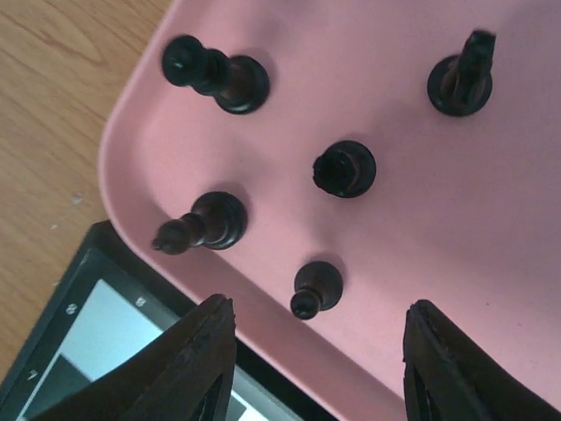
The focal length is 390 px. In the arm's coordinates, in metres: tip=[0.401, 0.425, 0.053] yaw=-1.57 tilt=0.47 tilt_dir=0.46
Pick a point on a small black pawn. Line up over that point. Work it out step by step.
Small black pawn: pixel (316, 288)
Spot straight below the gripper: (340, 290)
Offset right in the image: about -0.007 m
Offset up in the image: about 0.002 m
Image right, in the arm's axes = (cos(yaw), sin(yaw)) = (cos(-1.57), sin(-1.57)) = (0.001, -1.000)
Image up, in the arm's axes = (-sin(yaw), cos(yaw)) = (1.000, 0.001)
Move = offset right * image right + offset up * image up = -0.007 * (0.001, -1.000) + 0.002 * (1.000, 0.001) = (0.002, 0.007) m
Goal = tip + move = (0.401, 0.425) + (0.002, 0.007) = (0.403, 0.432) m
Length of the move = sqrt(0.002^2 + 0.007^2) = 0.007 m
Lined up before moving (within 0.02 m)? 0.007 < 0.02, so yes
